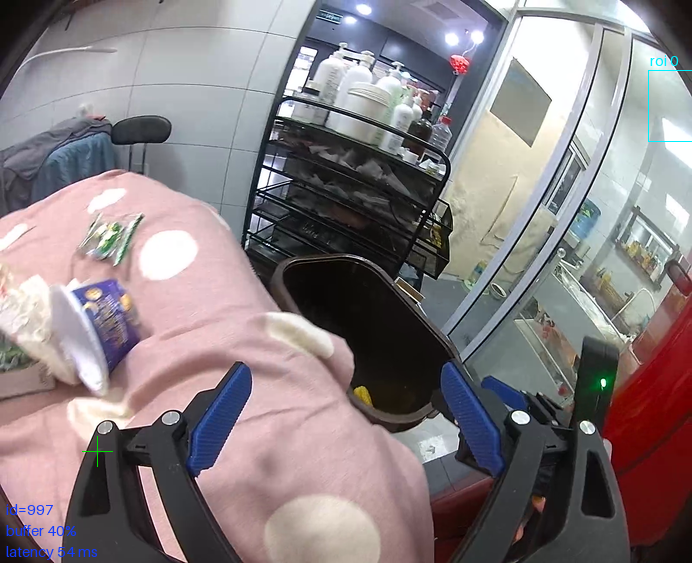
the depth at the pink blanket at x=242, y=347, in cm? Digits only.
16.7
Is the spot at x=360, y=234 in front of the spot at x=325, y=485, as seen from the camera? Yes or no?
no
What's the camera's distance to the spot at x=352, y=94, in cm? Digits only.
51.8
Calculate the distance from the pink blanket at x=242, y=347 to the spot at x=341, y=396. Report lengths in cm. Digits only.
8.2
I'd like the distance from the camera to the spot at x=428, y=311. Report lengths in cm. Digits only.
157.3
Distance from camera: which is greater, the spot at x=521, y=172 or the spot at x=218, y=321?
spot at x=521, y=172
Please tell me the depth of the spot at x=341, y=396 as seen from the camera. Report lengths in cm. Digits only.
19.1
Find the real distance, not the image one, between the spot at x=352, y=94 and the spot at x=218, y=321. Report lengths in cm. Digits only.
61.4
